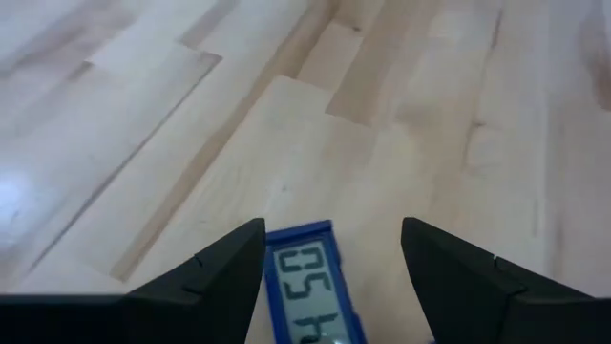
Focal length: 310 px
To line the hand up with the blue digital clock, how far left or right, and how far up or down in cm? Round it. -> Move 1 cm left and 4 cm down to align with the blue digital clock.
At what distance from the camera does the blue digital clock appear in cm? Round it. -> Roughly 13 cm.
